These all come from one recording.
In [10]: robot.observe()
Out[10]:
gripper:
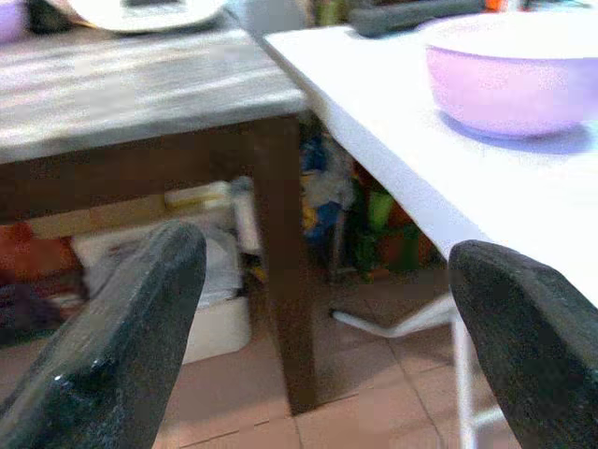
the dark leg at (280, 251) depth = 516 mm.
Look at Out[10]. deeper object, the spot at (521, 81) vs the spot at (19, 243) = The spot at (19, 243).
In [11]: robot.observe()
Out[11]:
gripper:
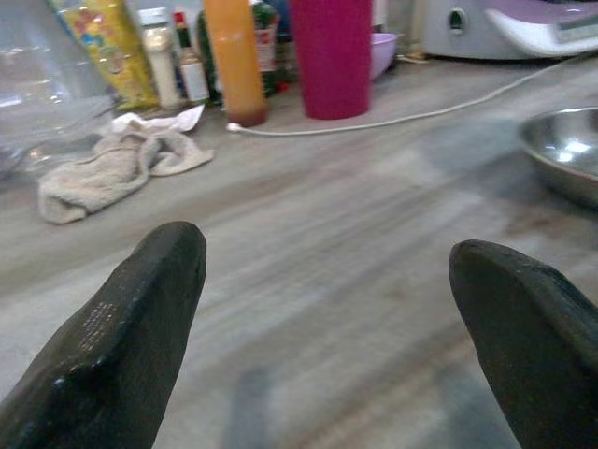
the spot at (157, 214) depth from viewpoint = 293 mm.
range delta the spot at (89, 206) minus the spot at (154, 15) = -212 mm.
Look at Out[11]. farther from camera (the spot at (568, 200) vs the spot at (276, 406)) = The spot at (568, 200).
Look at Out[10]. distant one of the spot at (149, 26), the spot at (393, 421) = The spot at (393, 421).
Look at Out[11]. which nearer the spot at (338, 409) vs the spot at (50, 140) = The spot at (338, 409).
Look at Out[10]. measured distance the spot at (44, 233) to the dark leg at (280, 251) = 689 mm.
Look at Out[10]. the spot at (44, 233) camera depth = 890 mm.
